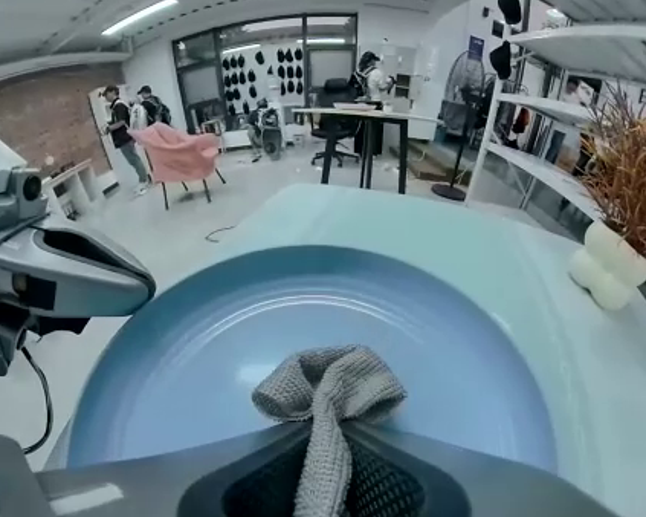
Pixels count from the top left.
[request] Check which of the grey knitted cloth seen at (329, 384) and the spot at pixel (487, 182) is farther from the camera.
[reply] The spot at pixel (487, 182).
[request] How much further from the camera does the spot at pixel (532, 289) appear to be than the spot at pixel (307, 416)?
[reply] 9.7 cm.
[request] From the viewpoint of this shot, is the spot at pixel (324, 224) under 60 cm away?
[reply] Yes.
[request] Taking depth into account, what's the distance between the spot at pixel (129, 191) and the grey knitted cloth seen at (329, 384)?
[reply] 438.9 cm.
